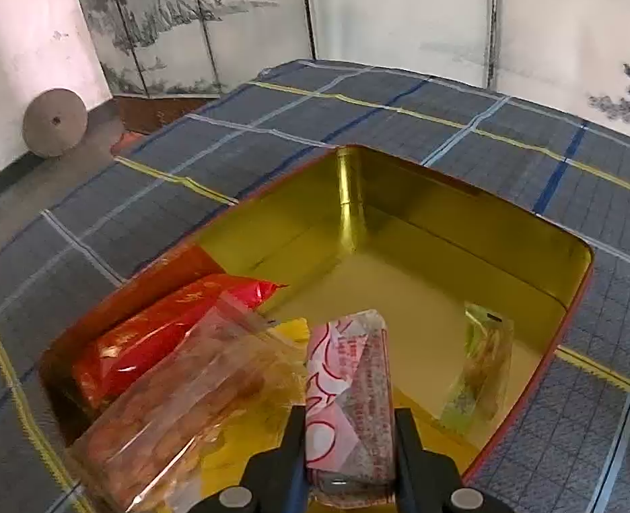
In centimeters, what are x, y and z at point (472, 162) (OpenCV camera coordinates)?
(13.4, -8.4, 33.5)

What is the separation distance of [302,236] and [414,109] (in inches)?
9.40

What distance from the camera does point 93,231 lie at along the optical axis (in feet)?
1.11

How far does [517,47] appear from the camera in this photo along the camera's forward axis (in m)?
0.79

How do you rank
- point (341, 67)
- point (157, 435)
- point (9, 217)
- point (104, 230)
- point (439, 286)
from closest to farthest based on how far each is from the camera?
point (157, 435) < point (439, 286) < point (104, 230) < point (341, 67) < point (9, 217)

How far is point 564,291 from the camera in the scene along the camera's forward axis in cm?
20.0

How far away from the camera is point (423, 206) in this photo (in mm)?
256

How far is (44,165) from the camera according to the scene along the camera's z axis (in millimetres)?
2344

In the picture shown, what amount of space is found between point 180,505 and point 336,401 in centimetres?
7.3

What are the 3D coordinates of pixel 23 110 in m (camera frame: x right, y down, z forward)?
(-1.952, -1.033, 2.143)

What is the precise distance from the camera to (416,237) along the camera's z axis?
10.42 inches

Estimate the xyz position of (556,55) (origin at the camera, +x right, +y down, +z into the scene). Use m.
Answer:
(0.515, -0.466, 0.727)

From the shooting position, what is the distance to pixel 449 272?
0.786ft

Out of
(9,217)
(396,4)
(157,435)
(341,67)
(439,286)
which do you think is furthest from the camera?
(9,217)

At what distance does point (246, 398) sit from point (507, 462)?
0.12 m

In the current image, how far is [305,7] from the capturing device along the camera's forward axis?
1015 millimetres

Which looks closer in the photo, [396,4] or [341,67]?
[341,67]

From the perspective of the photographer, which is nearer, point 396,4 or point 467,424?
point 467,424

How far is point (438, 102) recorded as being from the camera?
0.44 meters

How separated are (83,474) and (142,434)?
0.03m

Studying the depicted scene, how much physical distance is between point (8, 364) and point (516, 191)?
410 mm

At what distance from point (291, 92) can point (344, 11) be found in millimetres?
643

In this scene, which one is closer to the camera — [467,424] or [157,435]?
[157,435]
